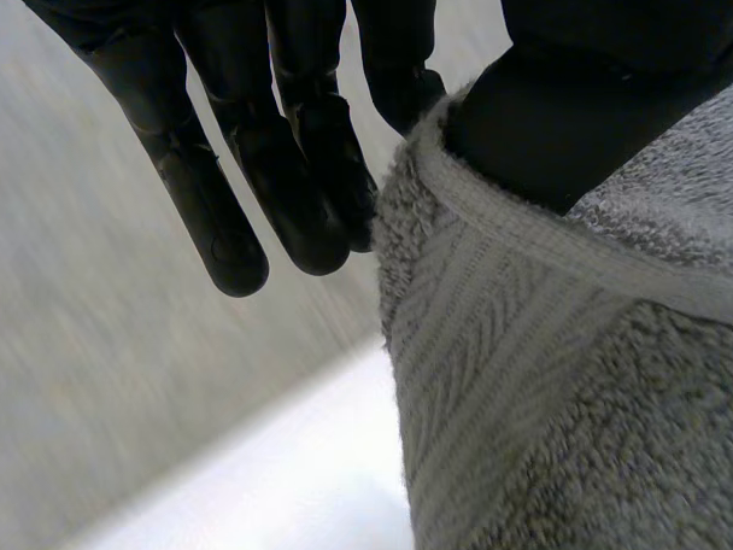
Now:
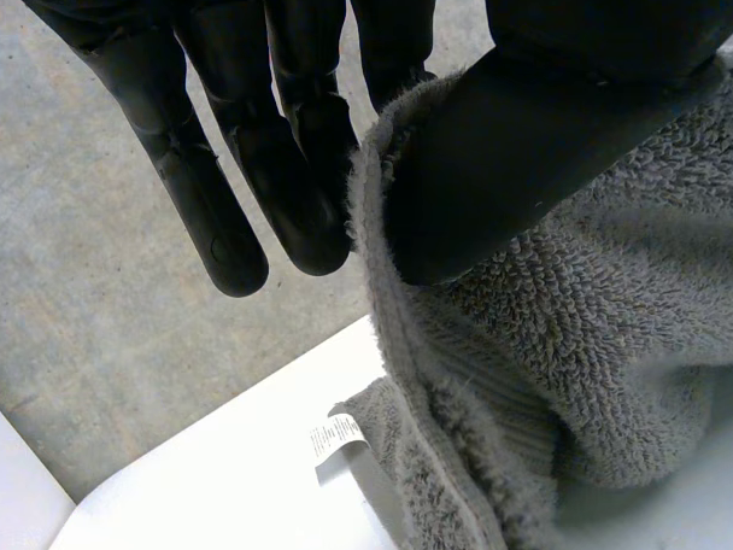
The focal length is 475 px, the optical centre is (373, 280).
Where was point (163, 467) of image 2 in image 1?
out of view
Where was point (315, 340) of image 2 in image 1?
[219, 444]
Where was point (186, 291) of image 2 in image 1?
[62, 400]
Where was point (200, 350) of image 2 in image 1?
[79, 468]
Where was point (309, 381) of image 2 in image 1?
[210, 507]
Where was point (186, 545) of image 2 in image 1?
out of view
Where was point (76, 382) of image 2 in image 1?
out of view
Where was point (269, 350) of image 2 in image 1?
[165, 460]
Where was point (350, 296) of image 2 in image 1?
[259, 392]
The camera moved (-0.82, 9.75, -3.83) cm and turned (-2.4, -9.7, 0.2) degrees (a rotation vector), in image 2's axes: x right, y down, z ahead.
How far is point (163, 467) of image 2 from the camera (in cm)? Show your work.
Same point in image 1: out of view, so can't triangulate
Estimated depth ≈ 54.1 cm
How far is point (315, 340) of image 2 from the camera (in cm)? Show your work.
Same point in image 1: (219, 444)
Lens distortion: small
Without the rotation = (219, 444) rotated by (2.4, 9.7, -0.2) degrees = (306, 417)
Parallax in y = 417 − 340 = 77 px
Pixels from centre = 417 − 280 = 137 px
Depth = (focal length × move down − pixels from centre × move ahead) ÷ parallax = (475 × 9.75 − 137 × (-3.83)) ÷ 77 = (4631.25 − (-524.71)) ÷ 77 = 5155.96 ÷ 77 = 67.0 cm
